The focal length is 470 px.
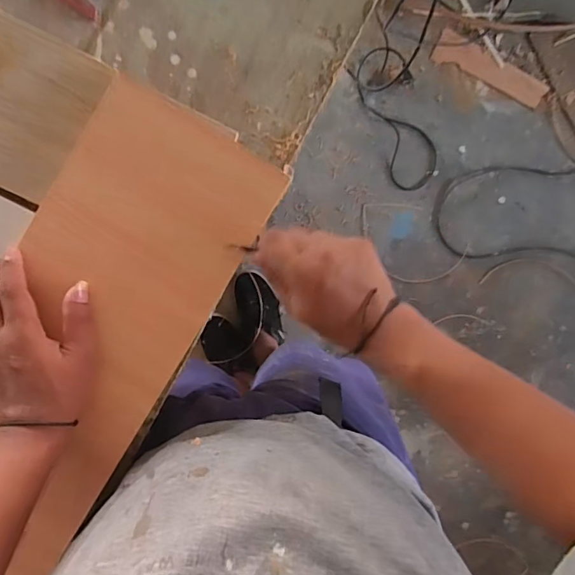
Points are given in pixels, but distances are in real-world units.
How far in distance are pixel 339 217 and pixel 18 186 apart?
92.4cm

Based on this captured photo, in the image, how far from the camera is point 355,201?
4.116ft

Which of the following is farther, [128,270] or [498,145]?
[498,145]

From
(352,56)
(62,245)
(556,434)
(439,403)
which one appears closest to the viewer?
(556,434)

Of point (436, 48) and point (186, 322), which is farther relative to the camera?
point (436, 48)

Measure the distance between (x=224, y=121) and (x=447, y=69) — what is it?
104.3 centimetres

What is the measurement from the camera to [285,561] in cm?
27.7

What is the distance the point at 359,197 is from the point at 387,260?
186mm

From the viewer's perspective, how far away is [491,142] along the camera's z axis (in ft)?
4.232

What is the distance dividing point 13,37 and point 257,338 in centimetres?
86.3

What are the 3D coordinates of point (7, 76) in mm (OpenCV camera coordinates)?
(-232, -175, 393)

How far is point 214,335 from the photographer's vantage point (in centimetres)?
122.2

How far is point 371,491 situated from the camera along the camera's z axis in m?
0.351

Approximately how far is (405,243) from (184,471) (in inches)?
41.17

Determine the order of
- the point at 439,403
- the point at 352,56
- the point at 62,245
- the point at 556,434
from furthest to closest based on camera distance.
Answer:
the point at 352,56
the point at 62,245
the point at 439,403
the point at 556,434

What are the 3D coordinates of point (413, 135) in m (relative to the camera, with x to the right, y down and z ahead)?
(0.331, -0.399, 1.248)

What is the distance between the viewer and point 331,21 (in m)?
0.424

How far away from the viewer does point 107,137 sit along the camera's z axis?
1.263 feet

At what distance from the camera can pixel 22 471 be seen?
0.340 m

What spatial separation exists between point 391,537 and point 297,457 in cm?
8.2

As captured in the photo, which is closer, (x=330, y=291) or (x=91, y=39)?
(x=330, y=291)

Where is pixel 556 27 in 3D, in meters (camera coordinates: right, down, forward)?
(0.709, -0.686, 1.249)

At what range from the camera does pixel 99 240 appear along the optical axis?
0.395m
